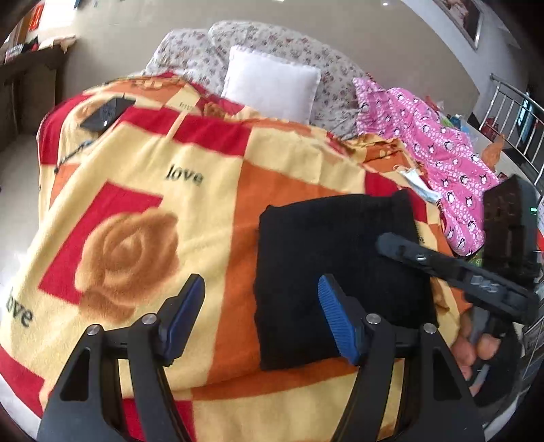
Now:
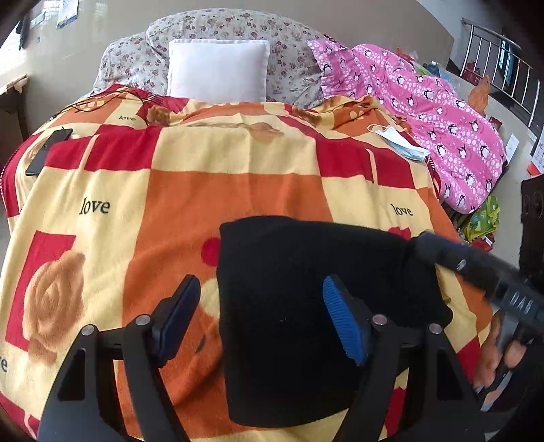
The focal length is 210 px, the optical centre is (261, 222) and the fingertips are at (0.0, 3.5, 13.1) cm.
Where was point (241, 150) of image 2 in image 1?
[314, 164]
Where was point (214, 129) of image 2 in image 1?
[297, 141]
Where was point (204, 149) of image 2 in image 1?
[287, 155]
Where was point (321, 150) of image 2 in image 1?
[368, 179]
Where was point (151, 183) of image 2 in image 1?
[243, 170]
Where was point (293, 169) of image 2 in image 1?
[347, 190]
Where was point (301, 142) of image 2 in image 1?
[355, 169]
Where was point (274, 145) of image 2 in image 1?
[337, 167]
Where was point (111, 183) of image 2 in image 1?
[204, 159]
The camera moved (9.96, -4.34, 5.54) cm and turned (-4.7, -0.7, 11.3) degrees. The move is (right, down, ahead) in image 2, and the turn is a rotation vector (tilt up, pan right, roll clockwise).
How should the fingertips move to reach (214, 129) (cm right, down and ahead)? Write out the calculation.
Match in image 1: (297, 141)
Lens distortion: too large to triangulate
Depth by eye ≈ 27.7 cm
Right of the camera ≈ -6.8 cm
Down from the camera ≈ -13.4 cm
Offset = (right, down, depth) - fingertips = (-6.8, -13.4, 27.7) - (0.0, 3.5, 13.1) = (-6.8, -16.9, 14.6) cm
Would closing now pinch that exact spot? no
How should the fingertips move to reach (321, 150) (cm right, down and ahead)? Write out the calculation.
Match in image 1: (368, 179)
Lens distortion: too large to triangulate
Depth by eye ≈ 30.7 cm
Right of the camera ≈ 9.5 cm
Down from the camera ≈ -11.3 cm
Offset = (right, down, depth) - fingertips = (9.5, -11.3, 30.7) - (0.0, 3.5, 13.1) = (9.5, -14.8, 17.6) cm
Would closing now pinch that exact spot? no
